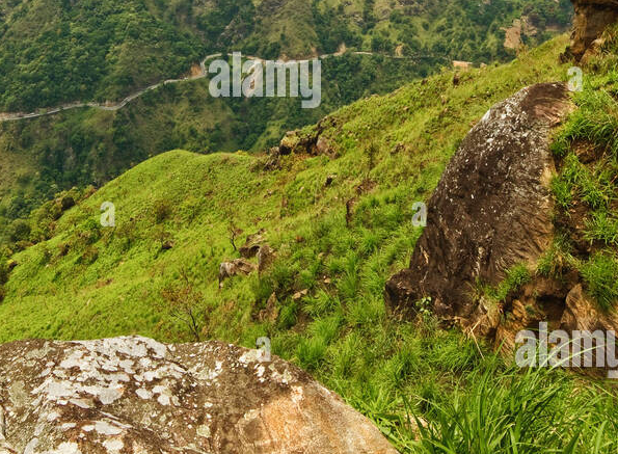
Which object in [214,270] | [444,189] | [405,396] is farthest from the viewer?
[214,270]

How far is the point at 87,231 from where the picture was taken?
47848 millimetres

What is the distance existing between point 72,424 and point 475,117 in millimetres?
18458

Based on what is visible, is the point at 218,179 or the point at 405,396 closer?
the point at 405,396

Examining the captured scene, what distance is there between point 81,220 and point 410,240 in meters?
49.4

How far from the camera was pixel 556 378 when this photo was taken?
6612 mm

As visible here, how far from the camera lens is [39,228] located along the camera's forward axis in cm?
6737

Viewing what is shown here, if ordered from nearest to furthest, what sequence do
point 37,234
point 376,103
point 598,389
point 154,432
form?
1. point 154,432
2. point 598,389
3. point 376,103
4. point 37,234

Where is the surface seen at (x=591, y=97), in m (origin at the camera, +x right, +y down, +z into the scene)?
(4.65, -2.24, 9.25)

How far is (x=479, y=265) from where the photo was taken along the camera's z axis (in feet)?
30.6

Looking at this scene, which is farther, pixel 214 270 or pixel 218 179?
pixel 218 179

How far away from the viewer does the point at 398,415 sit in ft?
15.4

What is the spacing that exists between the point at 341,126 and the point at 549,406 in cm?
3094

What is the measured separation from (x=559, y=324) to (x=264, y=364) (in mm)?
5527

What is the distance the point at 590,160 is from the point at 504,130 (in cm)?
135

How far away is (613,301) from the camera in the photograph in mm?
7665

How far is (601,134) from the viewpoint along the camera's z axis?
28.8ft

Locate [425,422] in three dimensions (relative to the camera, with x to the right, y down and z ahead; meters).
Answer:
(0.86, 1.44, 4.66)

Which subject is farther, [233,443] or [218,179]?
[218,179]

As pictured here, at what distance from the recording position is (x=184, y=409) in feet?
13.6

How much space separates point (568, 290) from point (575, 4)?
31.2ft

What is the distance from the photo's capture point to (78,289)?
38.0 metres

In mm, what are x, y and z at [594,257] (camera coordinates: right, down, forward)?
(3913, 314, 8142)
